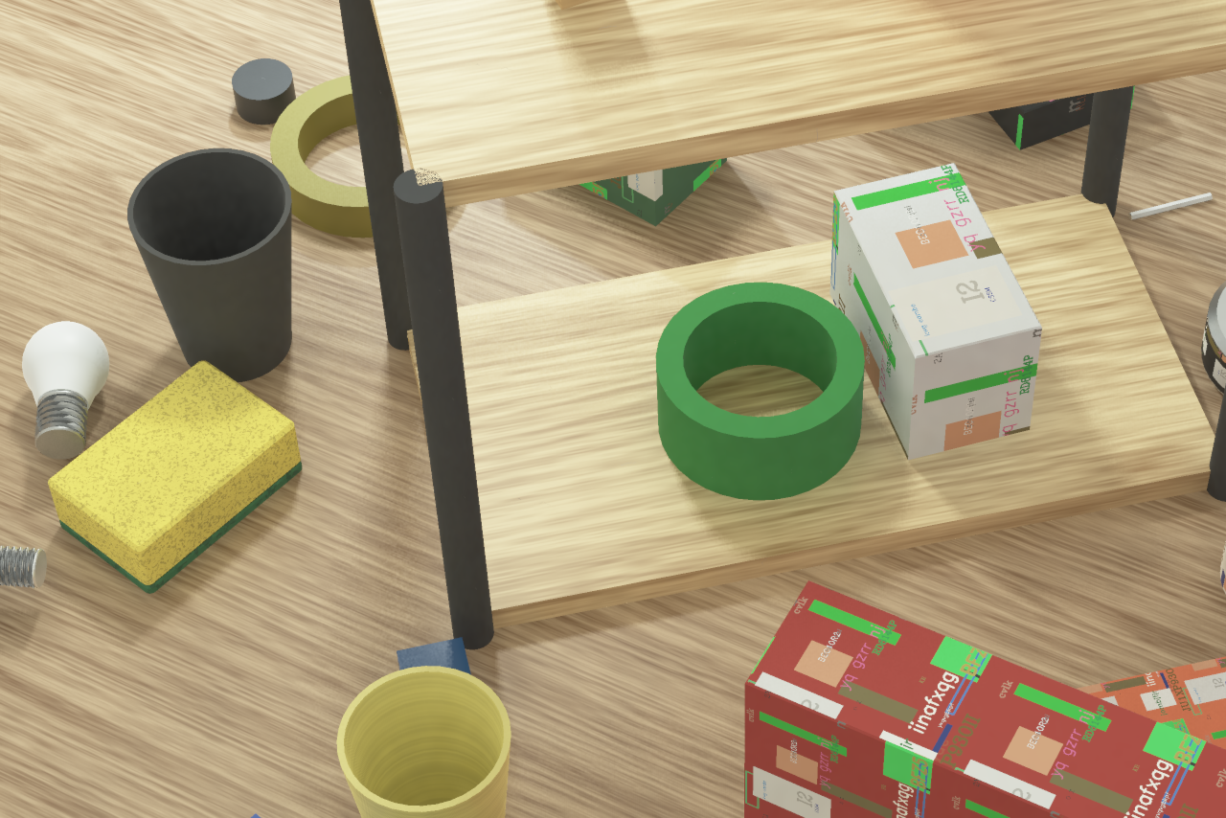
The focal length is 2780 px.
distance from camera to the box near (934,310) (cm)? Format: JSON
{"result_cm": 135}
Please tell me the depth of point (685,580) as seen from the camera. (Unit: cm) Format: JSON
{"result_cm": 135}
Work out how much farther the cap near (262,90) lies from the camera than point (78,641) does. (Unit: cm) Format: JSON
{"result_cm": 22}
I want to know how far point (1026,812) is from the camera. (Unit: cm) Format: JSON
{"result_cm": 103}
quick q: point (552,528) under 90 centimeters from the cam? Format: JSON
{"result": false}
